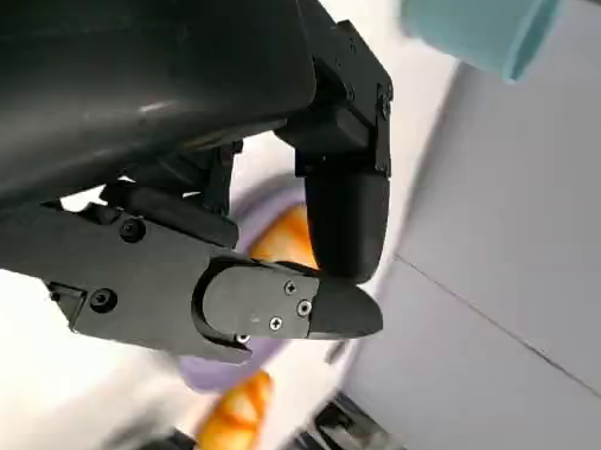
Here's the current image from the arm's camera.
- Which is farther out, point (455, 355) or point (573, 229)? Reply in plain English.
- Depth comparison of point (455, 355) and point (573, 229): the farther is point (455, 355).
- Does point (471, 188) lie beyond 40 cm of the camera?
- Yep
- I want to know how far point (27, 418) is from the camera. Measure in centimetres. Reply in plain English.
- Point (27, 418) sits 27.2 cm from the camera.
